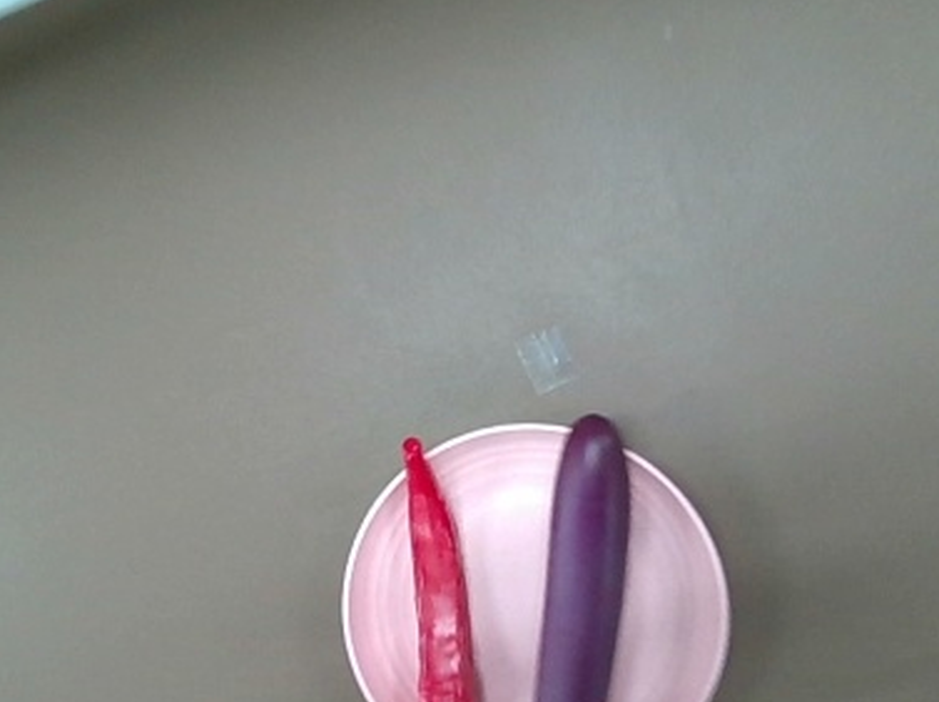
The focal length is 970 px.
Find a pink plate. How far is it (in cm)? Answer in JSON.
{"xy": [496, 471], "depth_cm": 50.0}
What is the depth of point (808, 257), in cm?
47.4
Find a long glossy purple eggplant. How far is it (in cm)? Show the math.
Pixel: (591, 514)
Edge pixels: (539, 665), (610, 672)
Apparent size = √((610 - 539)² + (672 - 665)²) = 71 px
Physical size ≈ 3.5 cm
Distance from the camera = focal length × physical size / apparent size = 970 × 3.5 / 71 = 47.8 cm
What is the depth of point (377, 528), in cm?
50.0
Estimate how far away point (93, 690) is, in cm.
56.2
